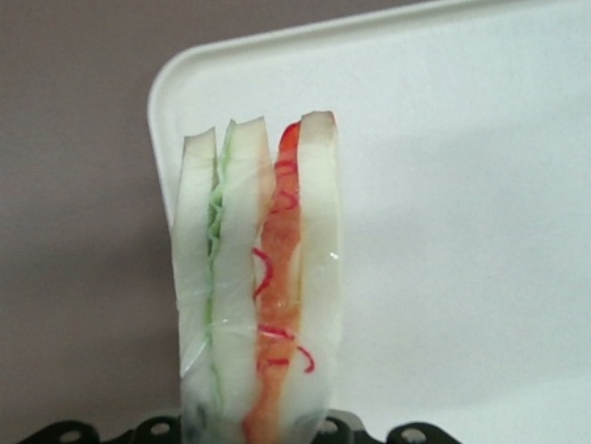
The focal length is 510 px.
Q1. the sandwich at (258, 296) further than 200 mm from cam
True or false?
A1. False.

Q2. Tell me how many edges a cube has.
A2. A cube has 12 edges.

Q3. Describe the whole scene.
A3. A layered sandwich in clear wrapping stands upright between black gripper parts at the bottom of the view. Its layers are white with green and orange-red fillings, and thin red curved marks show across it. Behind it are a white tray-like surface with a rounded corner and a plain greyish-brown background.

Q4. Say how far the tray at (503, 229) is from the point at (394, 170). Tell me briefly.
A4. About 66 mm, straight-line.

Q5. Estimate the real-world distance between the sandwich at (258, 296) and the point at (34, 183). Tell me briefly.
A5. Around 230 mm, point to point.

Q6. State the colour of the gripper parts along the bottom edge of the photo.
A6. The gripper parts are black.

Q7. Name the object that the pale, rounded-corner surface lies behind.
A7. the wrapped sandwich

